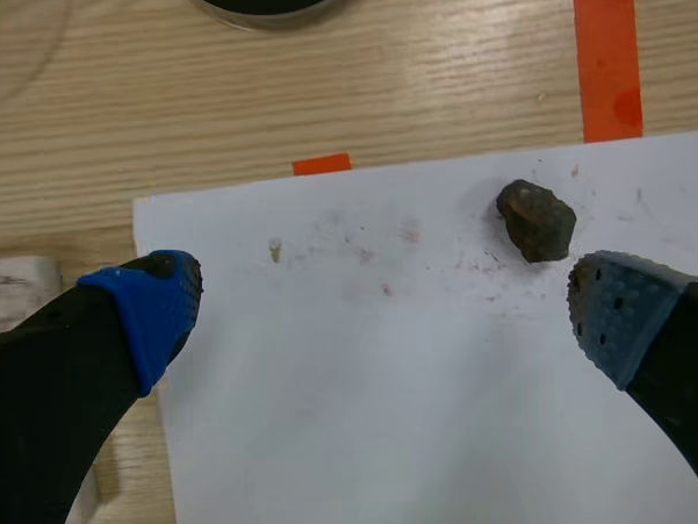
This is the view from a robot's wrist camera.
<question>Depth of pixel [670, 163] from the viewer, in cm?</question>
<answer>15.9 cm</answer>
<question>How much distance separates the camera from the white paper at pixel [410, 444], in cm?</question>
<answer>16.8 cm</answer>
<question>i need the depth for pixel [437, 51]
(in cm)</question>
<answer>16.1 cm</answer>
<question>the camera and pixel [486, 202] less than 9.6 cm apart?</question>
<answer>no</answer>
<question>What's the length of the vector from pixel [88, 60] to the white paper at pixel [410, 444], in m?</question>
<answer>0.185 m</answer>
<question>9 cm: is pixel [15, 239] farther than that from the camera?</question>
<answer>yes</answer>
